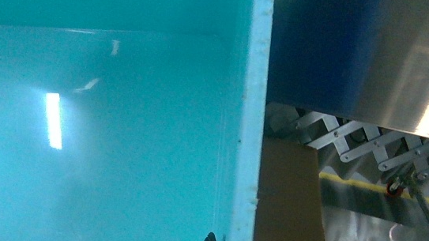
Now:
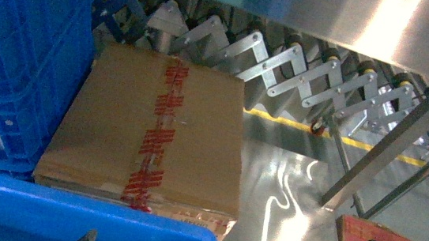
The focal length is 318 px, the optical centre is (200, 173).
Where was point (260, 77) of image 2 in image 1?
[332, 145]
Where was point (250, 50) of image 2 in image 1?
[320, 120]
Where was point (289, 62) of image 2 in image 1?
[361, 128]
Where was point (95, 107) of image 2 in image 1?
hidden
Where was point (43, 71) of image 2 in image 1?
hidden
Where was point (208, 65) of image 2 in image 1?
[279, 137]
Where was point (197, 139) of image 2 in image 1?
[277, 208]
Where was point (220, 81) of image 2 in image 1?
[293, 151]
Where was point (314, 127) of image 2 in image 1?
[390, 188]
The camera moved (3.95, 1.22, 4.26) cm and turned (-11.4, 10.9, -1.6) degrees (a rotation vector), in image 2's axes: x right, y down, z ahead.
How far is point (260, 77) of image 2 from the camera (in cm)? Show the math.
In image 1: (332, 145)
Lens distortion: small
With the camera's turn undone = (332, 145) rotated by (11.4, -10.9, 1.6) degrees = (270, 86)
Shift in x = 270 - 260 = 10 px
Pixels from centre = 270 - 200 = 70 px
Depth = (focal length × move right - pixels from centre × move ahead) / shift = (318 × 3.95 - 70 × 4.26) / 10 = (1256.1 - 298.2) / 10 = 957.9 / 10 = 95.8 cm
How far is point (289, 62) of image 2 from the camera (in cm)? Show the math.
In image 1: (361, 128)
Lens distortion: small
With the camera's turn undone = (361, 128) rotated by (11.4, -10.9, 1.6) degrees = (298, 70)
Shift in x = 298 - 289 = 9 px, too small to triangulate
Depth ≈ 89.4 cm
